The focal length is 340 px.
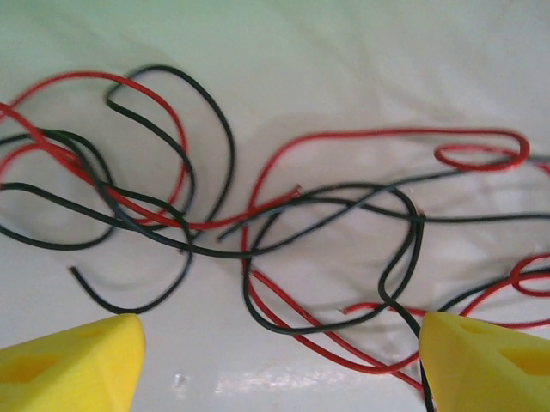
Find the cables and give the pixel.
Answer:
(387, 132)

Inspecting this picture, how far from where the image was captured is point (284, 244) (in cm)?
17.0

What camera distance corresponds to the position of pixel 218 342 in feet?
0.559

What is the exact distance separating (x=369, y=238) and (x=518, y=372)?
0.112 metres

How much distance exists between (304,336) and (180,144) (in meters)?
0.117

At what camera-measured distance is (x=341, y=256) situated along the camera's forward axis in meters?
0.171

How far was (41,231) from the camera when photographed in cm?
17.1

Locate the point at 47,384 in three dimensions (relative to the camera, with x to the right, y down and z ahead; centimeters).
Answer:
(-4.0, 3.2, 5.9)

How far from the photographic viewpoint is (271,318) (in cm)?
16.9

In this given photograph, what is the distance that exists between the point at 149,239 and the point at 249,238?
0.051 m

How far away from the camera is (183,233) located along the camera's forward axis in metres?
0.171

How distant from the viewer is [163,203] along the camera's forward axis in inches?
6.60

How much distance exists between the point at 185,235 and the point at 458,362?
126mm

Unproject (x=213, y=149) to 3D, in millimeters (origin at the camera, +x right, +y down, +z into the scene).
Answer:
(-32, -28, 172)

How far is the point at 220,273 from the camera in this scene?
6.73 inches
